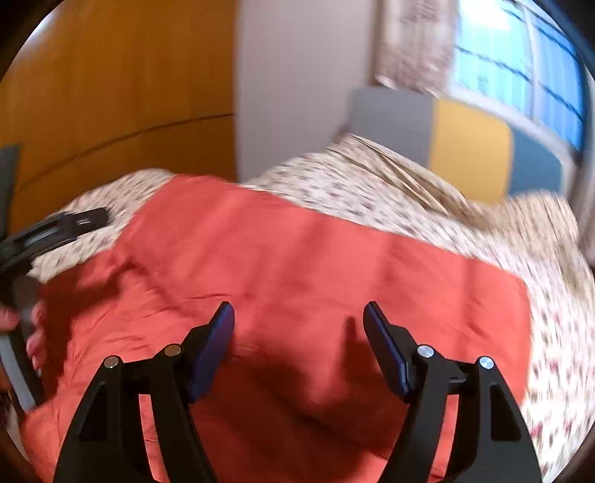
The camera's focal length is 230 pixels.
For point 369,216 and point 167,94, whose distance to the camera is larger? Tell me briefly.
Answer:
Of the pair point 369,216 and point 167,94, the one farther out is point 167,94.
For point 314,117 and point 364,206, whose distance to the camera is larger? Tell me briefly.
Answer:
Of the pair point 314,117 and point 364,206, the one farther out is point 314,117.
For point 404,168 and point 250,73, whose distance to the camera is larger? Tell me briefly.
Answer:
Of the pair point 404,168 and point 250,73, the one farther out is point 250,73.
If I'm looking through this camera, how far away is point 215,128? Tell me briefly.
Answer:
Point 215,128 lies at roughly 133.9 cm from the camera.
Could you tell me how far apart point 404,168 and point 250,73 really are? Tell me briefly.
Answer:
The real-world distance between point 404,168 and point 250,73 is approximately 123.6 cm.
